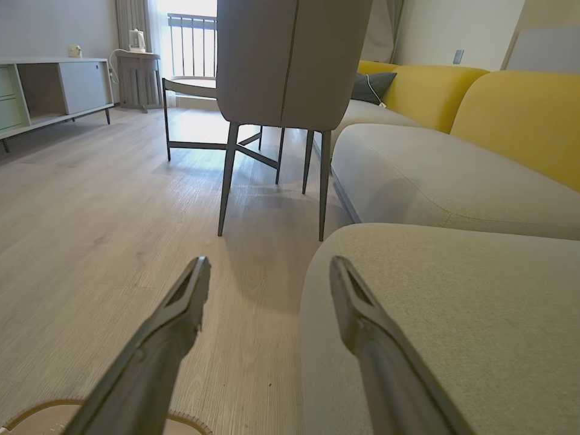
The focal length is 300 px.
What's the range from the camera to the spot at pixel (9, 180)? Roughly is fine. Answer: Roughly 1.36 m from the viewpoint.
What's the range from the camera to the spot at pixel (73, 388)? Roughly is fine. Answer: Roughly 0.55 m from the viewpoint.
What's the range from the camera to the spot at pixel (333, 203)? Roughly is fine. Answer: Roughly 1.47 m from the viewpoint.
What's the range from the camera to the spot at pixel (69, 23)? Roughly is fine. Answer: Roughly 2.41 m from the viewpoint.
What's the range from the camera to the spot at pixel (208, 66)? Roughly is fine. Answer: Roughly 3.64 m from the viewpoint.
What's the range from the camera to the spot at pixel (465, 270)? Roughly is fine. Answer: Roughly 0.41 m from the viewpoint.
